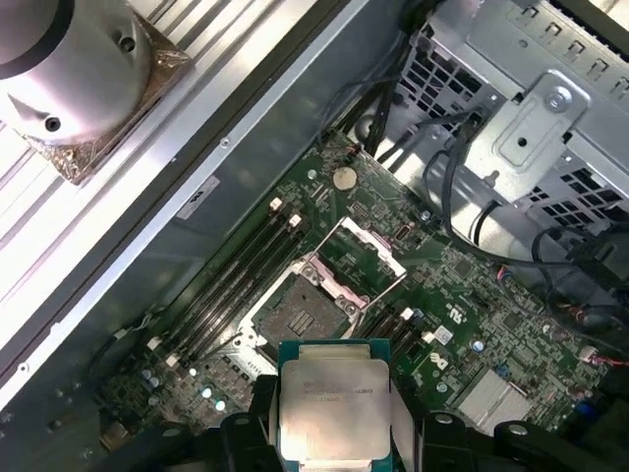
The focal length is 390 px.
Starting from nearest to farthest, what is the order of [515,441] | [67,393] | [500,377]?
[515,441], [67,393], [500,377]

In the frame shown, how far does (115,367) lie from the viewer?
31.6 cm

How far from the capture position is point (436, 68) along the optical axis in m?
0.278

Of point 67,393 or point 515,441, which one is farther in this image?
point 67,393

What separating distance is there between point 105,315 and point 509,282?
30.1cm

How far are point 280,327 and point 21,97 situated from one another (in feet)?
0.873

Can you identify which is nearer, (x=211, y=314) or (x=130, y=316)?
(x=130, y=316)

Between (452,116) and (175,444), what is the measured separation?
29.8 cm

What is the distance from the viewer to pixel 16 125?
1.048 ft

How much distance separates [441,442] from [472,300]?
0.239 meters

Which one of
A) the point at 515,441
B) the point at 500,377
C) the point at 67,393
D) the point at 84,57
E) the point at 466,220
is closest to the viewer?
the point at 515,441

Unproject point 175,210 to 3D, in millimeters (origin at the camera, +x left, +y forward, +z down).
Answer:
(63, 180, -14)

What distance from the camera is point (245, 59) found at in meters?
0.362

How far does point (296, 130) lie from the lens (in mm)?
270

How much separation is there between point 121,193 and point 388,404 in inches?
12.17

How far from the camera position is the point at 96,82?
30.8cm

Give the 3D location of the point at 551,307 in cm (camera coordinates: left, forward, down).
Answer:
(-19.3, 31.1, 5.4)

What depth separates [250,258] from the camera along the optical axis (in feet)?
1.063

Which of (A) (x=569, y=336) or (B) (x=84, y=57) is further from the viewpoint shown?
(A) (x=569, y=336)

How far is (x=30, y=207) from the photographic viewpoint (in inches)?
14.06

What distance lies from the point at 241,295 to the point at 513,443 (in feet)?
0.816

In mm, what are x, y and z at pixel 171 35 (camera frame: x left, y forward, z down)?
(134, 368, -194)

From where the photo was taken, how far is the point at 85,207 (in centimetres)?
35.6
